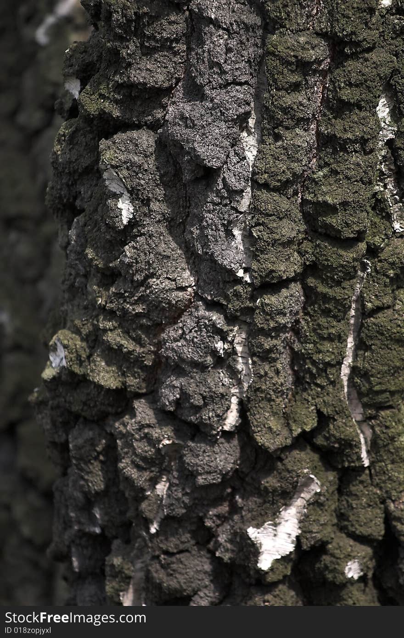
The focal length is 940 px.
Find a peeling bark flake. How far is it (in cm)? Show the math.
Pixel: (284, 526)
Edges: (258, 567), (315, 476)
Size in pixels = √((315 − 258)² + (567 − 476)²) = 107 px
Real size ≈ 6.0 cm
Distance = focal length × real size / size in pixels = 940 × 6.0 / 107 = 52.7 cm
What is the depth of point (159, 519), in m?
0.54
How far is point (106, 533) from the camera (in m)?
0.57
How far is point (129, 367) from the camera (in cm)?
53.0
